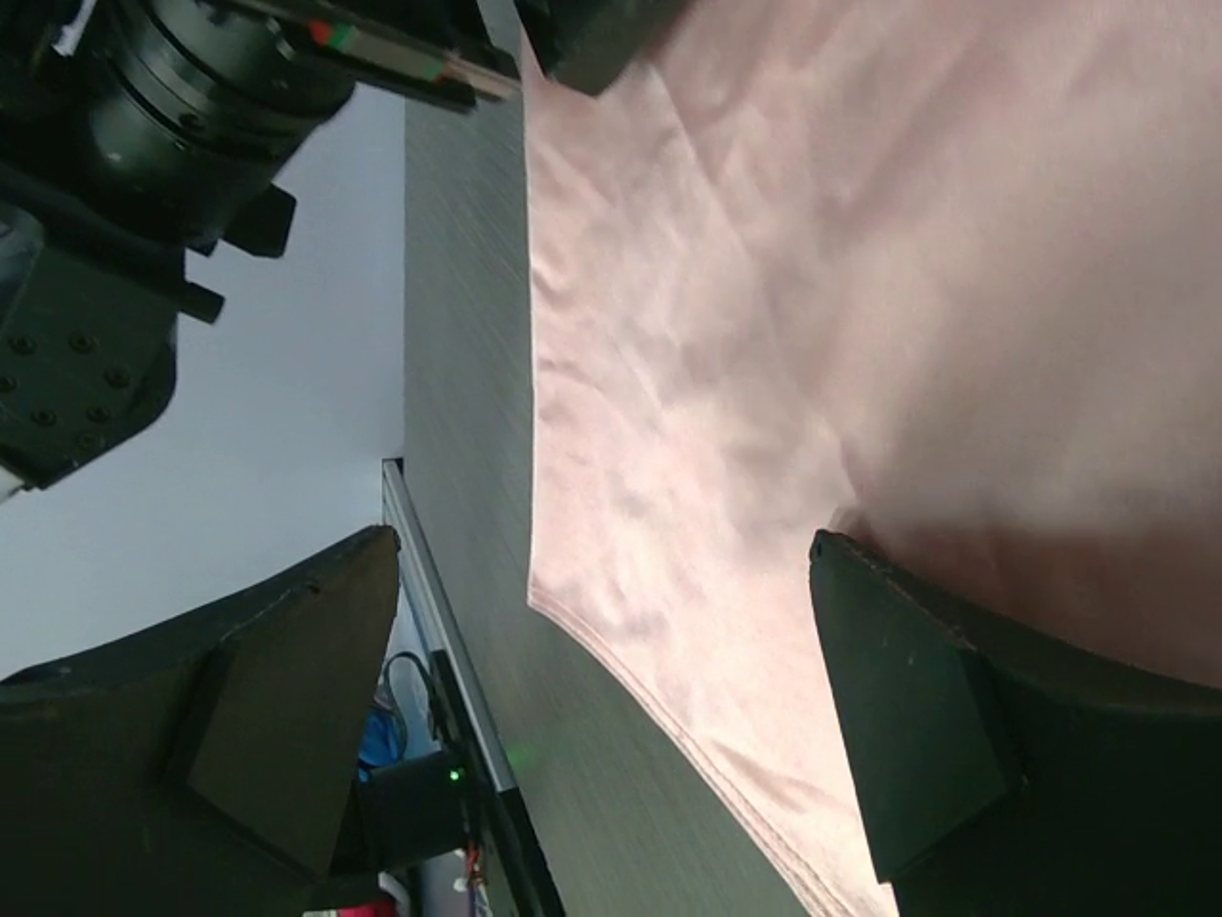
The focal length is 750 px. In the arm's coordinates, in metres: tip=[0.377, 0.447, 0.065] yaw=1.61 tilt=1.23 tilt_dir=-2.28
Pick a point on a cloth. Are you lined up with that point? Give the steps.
Cloth: pixel (875, 258)
Where the gripper would land, going straight down: (779, 523)
Gap right in the picture: about 0.026 m
Gap up in the picture: about 0.056 m
Picture right, in the arm's axes = (cos(yaw), sin(yaw)) = (cos(1.61), sin(1.61)) = (-0.039, 0.999)
Picture up, in the arm's axes = (-sin(yaw), cos(yaw)) = (-0.999, -0.039)
Move = gap right * picture right + gap up * picture up = 0.026 * (-0.039, 0.999) + 0.056 * (-0.999, -0.039) = (-0.057, 0.024) m
Target = tip + move = (0.377, 0.447) + (-0.057, 0.024) = (0.320, 0.471) m
Length of the move = sqrt((-0.057)^2 + 0.024^2) = 0.062 m
Lined up (within 0.02 m)? 0.062 >= 0.02, so no
